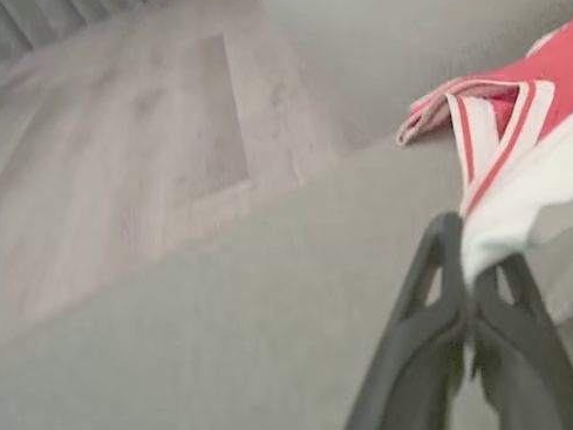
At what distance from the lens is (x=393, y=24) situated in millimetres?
610

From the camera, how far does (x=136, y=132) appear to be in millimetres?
1745

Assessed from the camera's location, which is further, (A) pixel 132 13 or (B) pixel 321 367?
(A) pixel 132 13

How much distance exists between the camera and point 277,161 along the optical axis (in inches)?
49.01

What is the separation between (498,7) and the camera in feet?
1.698

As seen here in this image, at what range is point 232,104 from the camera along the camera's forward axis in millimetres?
1623

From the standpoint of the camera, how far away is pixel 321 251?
0.959 ft

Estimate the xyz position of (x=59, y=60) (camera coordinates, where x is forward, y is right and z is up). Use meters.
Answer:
(3.027, -1.019, 0.726)

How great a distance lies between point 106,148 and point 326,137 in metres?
0.757

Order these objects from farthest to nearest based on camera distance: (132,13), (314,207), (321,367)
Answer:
(132,13) > (314,207) > (321,367)

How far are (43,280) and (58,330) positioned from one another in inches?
38.00

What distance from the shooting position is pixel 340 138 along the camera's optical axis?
1.204 m

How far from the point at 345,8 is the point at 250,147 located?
0.639m

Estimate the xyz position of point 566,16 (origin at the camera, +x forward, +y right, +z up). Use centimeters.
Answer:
(48.8, 25.8, 18.9)

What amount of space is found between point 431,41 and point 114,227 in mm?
946

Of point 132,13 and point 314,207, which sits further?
point 132,13

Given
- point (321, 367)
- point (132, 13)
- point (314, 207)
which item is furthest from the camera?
point (132, 13)

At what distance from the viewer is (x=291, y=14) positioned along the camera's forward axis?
105.4cm

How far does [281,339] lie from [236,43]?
1.929 m

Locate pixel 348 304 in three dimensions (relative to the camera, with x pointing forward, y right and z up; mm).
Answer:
(250, 26, -38)

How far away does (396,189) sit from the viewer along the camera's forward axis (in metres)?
0.305

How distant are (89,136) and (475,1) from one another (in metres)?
1.544
